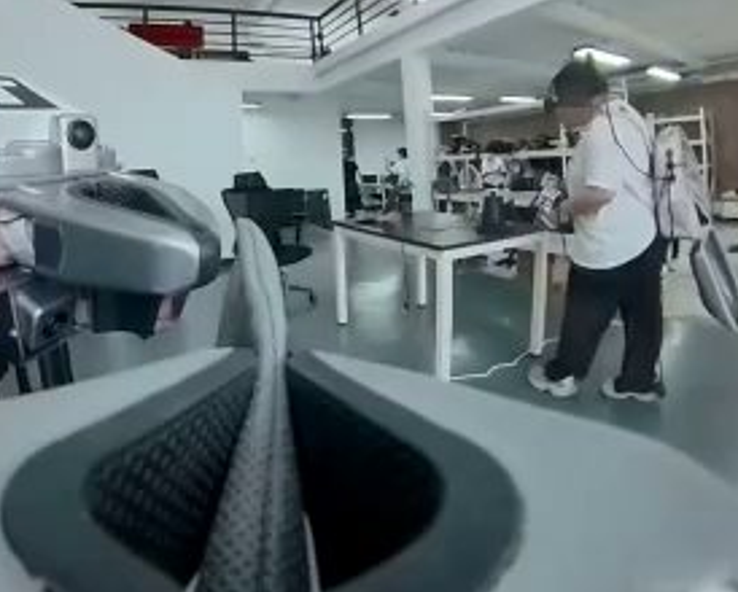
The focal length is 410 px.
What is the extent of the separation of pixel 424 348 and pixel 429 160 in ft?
8.24

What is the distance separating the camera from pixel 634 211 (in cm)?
170.6

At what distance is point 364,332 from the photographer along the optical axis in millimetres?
3007

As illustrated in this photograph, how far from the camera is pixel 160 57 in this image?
340.1 cm

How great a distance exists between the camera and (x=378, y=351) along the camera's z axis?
2734mm

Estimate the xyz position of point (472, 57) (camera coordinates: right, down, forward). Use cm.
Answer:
(160.3, -319.3, 503.7)

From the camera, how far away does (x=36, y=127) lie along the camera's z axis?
17.2cm

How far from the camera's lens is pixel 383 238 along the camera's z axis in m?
2.40

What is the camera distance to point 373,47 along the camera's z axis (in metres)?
4.50

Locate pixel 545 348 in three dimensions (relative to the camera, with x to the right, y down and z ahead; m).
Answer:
(1.107, 0.365, 2.667)

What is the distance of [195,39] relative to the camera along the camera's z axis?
474.1cm

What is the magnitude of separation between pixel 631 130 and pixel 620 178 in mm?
217

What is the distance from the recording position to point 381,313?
3.40 metres

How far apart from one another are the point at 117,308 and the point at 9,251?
7.7cm

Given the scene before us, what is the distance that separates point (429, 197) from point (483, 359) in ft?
8.03

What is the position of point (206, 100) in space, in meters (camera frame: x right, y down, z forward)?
(-1.812, -2.125, 3.901)
